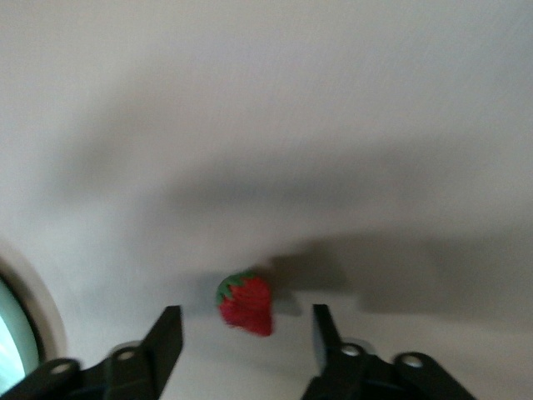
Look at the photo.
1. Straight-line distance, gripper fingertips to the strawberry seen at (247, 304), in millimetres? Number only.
16
